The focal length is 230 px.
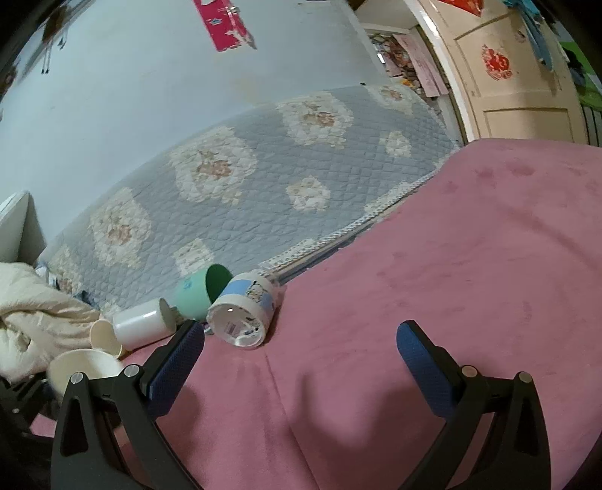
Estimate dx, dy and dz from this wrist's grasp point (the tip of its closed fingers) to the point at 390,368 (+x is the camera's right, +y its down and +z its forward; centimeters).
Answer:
(7.0, 5.3, 2.8)

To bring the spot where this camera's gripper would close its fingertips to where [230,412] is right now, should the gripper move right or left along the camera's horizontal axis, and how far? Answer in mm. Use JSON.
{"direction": "left", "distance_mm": 72}

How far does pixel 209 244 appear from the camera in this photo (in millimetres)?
475

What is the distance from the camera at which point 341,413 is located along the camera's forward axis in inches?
5.84

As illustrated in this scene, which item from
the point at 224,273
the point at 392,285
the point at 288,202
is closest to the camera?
the point at 392,285

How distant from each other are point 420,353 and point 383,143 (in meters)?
0.587

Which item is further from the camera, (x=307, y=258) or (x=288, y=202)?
(x=288, y=202)

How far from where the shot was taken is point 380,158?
0.530 meters

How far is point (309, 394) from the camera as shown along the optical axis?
183mm

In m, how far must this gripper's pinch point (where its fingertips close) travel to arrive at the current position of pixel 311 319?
0.149

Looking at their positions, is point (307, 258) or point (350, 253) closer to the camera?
point (350, 253)

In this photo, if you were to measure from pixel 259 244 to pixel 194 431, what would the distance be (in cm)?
37.4

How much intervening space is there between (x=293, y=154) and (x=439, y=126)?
0.500m

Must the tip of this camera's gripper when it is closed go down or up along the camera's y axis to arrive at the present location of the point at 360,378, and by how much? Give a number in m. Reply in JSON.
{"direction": "down", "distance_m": 0.065}

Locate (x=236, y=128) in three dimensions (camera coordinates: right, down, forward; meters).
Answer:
(-0.154, -0.301, 0.482)

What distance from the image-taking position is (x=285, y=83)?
21.57 inches

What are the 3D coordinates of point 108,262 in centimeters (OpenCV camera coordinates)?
(-48.7, 1.9, 43.7)

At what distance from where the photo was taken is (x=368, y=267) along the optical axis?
12.44 inches

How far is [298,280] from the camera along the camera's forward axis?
388mm

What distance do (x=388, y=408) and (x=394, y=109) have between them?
2.348ft

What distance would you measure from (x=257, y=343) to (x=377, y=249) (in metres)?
0.227

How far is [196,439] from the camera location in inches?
6.06

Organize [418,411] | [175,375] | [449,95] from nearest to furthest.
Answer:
[175,375] → [418,411] → [449,95]

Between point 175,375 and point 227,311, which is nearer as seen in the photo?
point 175,375

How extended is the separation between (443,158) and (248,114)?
1.818 ft

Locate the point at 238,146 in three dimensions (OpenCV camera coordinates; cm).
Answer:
(-14.5, -25.1, 48.6)

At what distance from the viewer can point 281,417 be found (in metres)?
0.170
